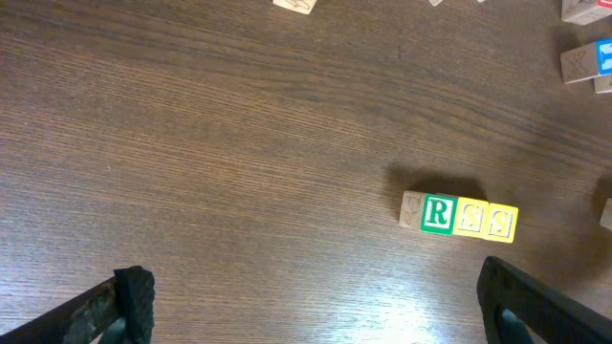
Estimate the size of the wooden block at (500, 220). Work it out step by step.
Actual size ~ 3.0 cm
Opposite edges: (497, 241), (503, 205)
Size in the image = sqrt((503 - 497)**2 + (241 - 205)**2) = 36 px
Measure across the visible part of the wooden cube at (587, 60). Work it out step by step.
Actual size ~ 3.0 cm
Opposite edges: (584, 46), (591, 77)
Size in the image = sqrt((591 - 584)**2 + (77 - 46)**2) = 32 px
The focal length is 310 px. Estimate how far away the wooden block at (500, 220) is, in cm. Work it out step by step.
Distance from the camera = focal length * actual size / size in the image = 310 * 3.0 / 36 = 25.8 cm
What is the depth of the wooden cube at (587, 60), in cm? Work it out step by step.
Distance from the camera = focal length * actual size / size in the image = 310 * 3.0 / 32 = 29.1 cm
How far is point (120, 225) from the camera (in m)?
0.218
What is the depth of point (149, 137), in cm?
22.1
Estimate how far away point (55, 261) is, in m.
0.210
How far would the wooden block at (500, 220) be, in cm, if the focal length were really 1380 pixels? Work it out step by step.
Distance from the camera = focal length * actual size / size in the image = 1380 * 3.0 / 36 = 115.0 cm
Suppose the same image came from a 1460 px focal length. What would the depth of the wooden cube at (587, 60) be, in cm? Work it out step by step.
Distance from the camera = focal length * actual size / size in the image = 1460 * 3.0 / 32 = 136.9 cm
